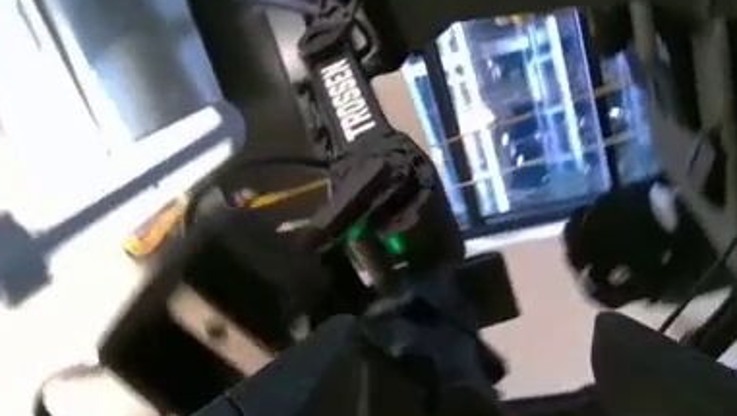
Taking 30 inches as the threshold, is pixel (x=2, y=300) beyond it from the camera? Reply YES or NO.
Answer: YES
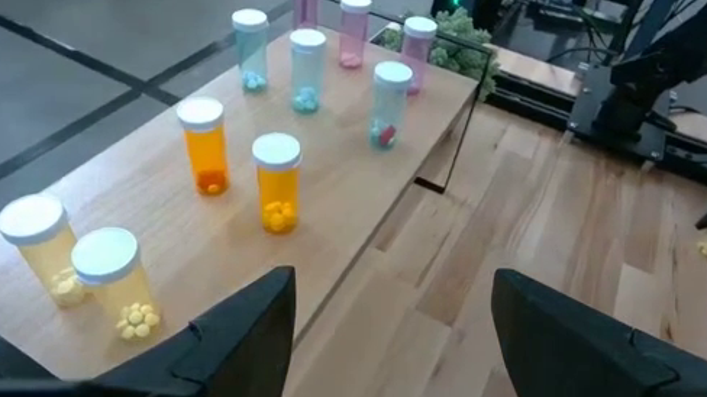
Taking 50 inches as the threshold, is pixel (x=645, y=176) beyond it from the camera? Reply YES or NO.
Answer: NO
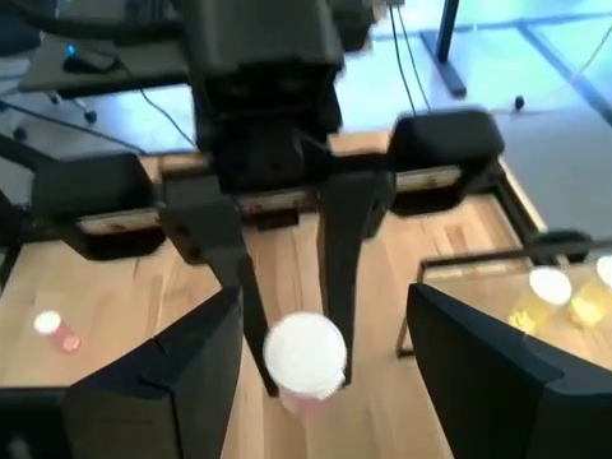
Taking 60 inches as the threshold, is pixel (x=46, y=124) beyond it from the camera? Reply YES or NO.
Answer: YES
